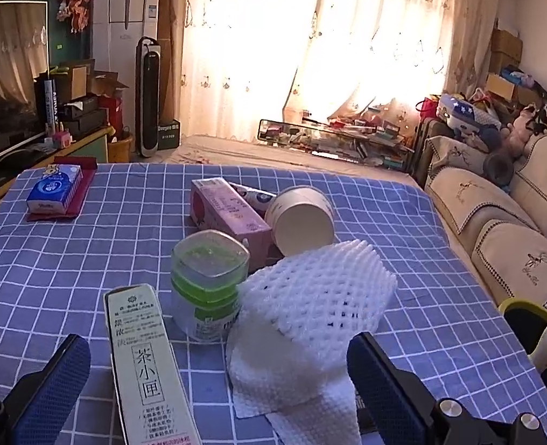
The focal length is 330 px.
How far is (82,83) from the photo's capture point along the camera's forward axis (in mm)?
1663

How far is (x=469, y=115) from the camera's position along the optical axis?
2.019m

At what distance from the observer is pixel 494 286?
4.007ft

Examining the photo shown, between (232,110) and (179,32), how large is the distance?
845 millimetres

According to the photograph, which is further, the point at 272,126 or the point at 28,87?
the point at 272,126

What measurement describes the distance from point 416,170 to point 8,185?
8.713 ft

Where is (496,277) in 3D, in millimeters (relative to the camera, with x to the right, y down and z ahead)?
(1002, 211, 1212)

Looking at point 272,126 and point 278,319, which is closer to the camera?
point 278,319

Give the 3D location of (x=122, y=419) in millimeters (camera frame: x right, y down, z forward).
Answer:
(-60, 83, 110)

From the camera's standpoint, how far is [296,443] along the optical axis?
6.96 inches

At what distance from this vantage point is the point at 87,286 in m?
0.254

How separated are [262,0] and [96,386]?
2845 mm

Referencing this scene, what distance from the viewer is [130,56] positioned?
2.034m

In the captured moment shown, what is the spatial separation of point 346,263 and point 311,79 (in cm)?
266.5

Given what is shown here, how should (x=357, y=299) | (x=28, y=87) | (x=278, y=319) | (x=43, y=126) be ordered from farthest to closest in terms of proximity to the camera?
(x=43, y=126)
(x=28, y=87)
(x=357, y=299)
(x=278, y=319)

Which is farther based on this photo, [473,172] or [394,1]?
[394,1]

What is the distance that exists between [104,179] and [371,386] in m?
0.421

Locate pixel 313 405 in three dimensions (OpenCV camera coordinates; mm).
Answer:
(29, 113, 184)

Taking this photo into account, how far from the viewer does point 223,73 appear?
2578 mm

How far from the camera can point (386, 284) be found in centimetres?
26.3

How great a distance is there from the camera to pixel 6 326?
0.633 feet

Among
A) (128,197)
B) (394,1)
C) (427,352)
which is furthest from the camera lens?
(394,1)

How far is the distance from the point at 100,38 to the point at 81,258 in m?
2.368
